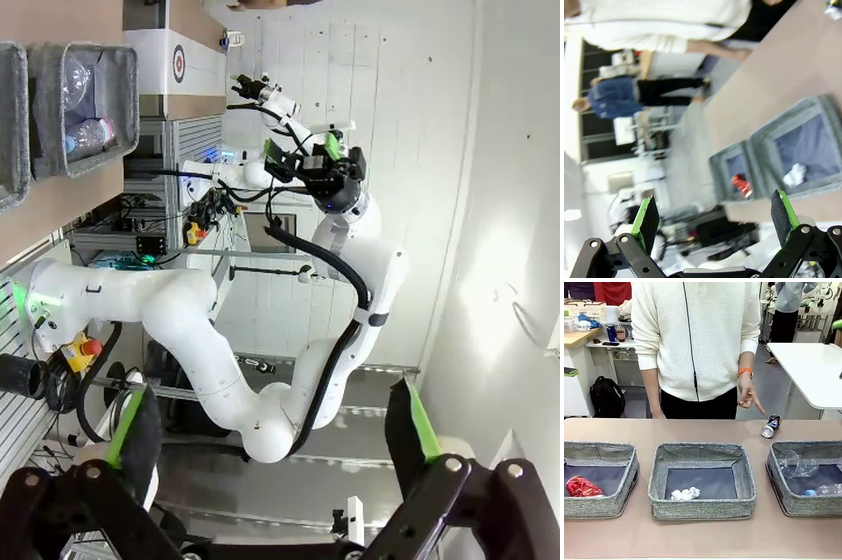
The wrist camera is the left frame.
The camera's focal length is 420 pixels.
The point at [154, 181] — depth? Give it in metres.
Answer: 1.862 metres
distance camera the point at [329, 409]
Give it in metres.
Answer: 0.870 metres
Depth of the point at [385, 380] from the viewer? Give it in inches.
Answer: 160.2 inches
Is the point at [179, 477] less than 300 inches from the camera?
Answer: yes
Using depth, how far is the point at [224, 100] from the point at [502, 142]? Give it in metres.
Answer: 1.925 metres
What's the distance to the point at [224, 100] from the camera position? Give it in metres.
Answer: 2.527 metres
